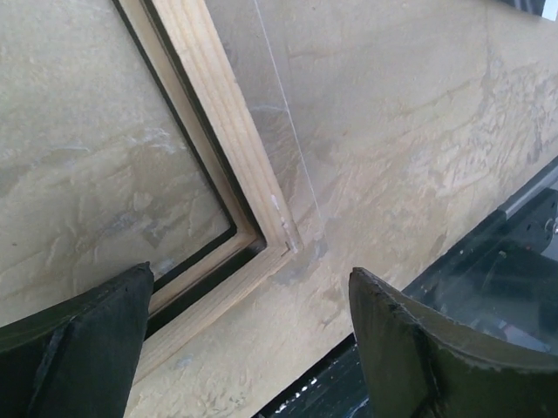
[request] Find the depth of the spot at (80, 267). In centimetres, please. Round it.
[reply] 13
[request] In this picture, how far from the camera is the spot at (106, 186), in centimetres? Round it.
[reply] 13
[request] How much distance separates the camera from the spot at (121, 263), in centimetres? Round it.
[reply] 14
[request] Where along the depth axis is the spot at (20, 22), counting from the camera, in centimetres? Round it.
[reply] 10
[request] Does the spot at (554, 108) lie beyond 70 centimeters of the camera? Return a boolean.
[reply] False
[request] Relative to the camera, is the spot at (68, 264) farther off than the spot at (519, 113)? Return a boolean.
[reply] False
[request] Estimate the true distance between the spot at (68, 264) and the spot at (554, 108). In centimetres, please. Round it.
[reply] 36
